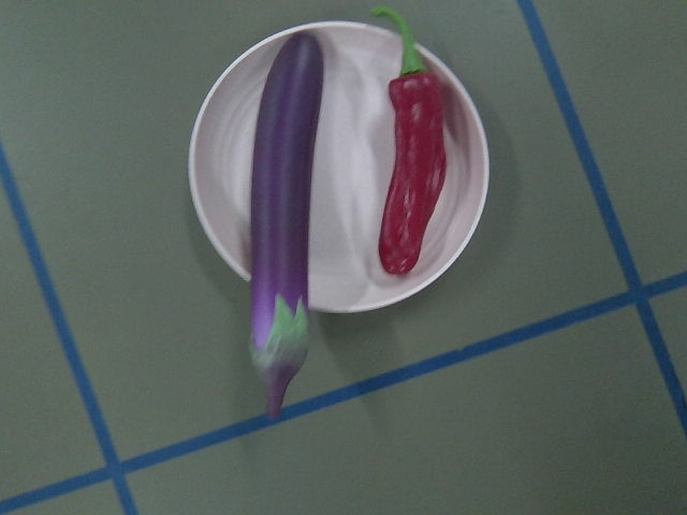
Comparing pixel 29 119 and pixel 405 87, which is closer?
pixel 405 87

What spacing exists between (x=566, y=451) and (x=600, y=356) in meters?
0.072

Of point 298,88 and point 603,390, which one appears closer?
point 298,88

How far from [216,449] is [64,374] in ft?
0.404

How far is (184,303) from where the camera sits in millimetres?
361

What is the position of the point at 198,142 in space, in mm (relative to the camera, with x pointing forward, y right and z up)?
(337, -98, 80)

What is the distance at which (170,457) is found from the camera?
0.362 m

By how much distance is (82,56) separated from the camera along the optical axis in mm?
362

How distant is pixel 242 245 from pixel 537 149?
8.60 inches

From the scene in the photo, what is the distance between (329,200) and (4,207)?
0.777ft

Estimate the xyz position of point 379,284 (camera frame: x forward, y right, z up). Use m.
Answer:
(0.344, 0.025, -0.017)

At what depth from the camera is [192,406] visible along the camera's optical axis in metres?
0.361

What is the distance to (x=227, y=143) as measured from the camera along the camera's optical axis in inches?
13.74

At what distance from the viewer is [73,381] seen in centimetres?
36.3

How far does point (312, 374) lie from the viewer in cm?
35.9

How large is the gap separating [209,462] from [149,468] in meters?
0.044

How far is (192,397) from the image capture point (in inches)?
14.22

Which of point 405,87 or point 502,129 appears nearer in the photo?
point 405,87

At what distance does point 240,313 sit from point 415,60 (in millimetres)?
213

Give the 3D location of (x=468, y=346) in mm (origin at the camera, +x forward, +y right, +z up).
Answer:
(357, 89, -62)

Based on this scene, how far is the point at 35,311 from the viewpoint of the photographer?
36.3cm
